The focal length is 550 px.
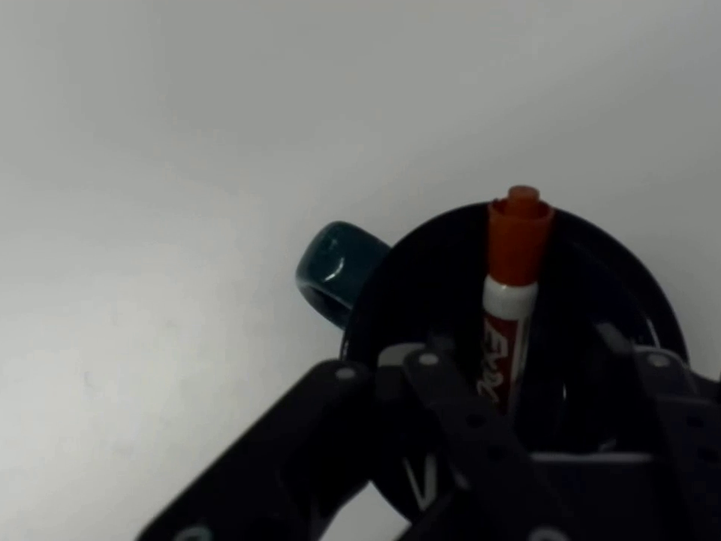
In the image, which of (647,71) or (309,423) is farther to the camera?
(647,71)

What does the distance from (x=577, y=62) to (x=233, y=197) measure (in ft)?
0.638

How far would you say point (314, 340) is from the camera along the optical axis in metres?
0.254

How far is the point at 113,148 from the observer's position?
11.20 inches

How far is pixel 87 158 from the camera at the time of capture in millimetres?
283

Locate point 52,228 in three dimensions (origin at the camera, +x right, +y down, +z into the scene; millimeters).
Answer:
(-144, -20, 274)

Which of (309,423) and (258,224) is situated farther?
(258,224)

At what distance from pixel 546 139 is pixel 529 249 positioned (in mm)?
143

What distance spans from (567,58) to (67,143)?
261 mm

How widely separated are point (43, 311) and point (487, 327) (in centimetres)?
20.3

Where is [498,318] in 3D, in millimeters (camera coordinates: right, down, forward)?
(44, 15, 172)

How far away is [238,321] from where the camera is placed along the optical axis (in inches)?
10.14

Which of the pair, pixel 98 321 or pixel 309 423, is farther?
pixel 98 321

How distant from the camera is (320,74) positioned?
293mm

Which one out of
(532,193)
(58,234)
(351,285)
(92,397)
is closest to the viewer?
(532,193)

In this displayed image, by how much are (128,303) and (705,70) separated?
319 mm

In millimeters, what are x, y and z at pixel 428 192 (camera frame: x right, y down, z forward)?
(34, -39, 272)

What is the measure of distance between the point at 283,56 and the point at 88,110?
0.332ft

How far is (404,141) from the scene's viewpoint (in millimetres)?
280

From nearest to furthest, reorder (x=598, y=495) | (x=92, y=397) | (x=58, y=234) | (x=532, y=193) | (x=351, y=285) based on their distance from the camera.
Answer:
(x=598, y=495) < (x=532, y=193) < (x=351, y=285) < (x=92, y=397) < (x=58, y=234)

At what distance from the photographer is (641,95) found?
283 mm

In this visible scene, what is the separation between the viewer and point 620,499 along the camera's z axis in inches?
3.30

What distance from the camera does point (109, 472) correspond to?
242 mm
